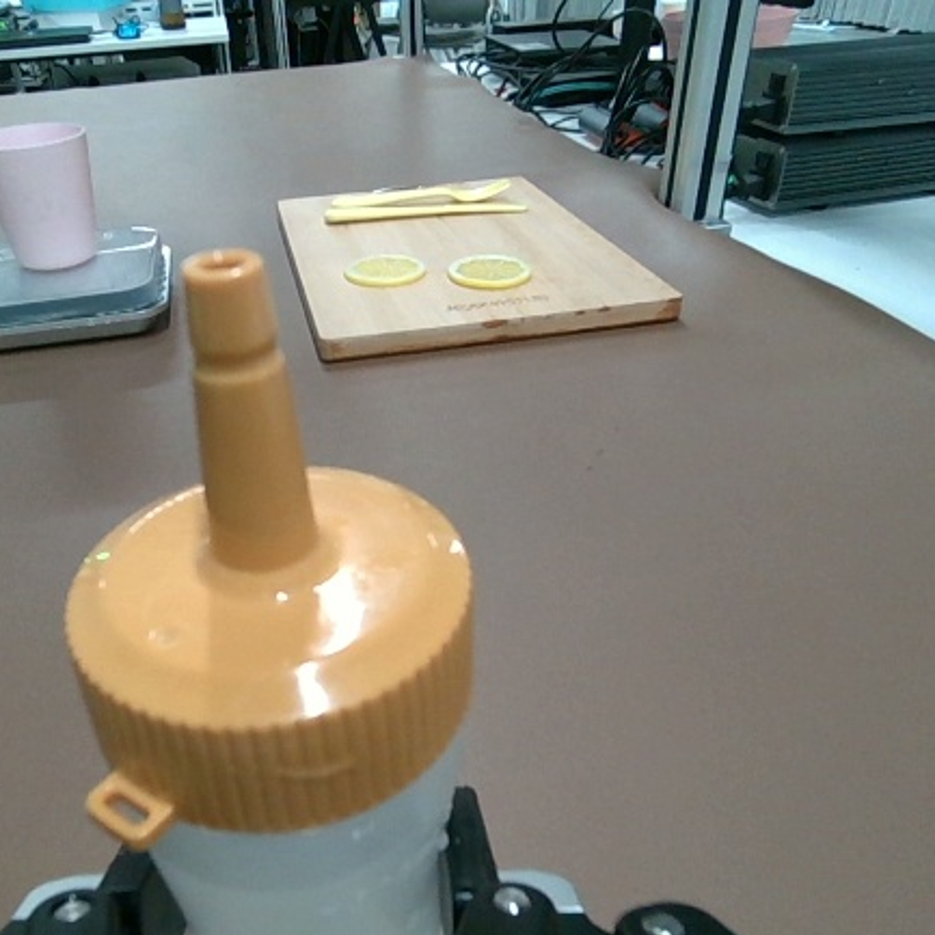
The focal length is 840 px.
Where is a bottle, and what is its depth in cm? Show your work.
Pixel: (270, 625)
Endpoints: (70, 643), (469, 643)
Apparent size = 469 - 70 = 399 px
Real size ≈ 4.8 cm
Distance from the camera = focal length · real size / apparent size = 840 · 4.8 / 399 = 10.1 cm
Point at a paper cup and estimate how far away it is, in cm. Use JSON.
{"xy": [31, 163], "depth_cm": 52.7}
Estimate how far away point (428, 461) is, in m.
0.426
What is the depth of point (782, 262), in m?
0.656
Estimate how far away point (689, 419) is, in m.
0.444
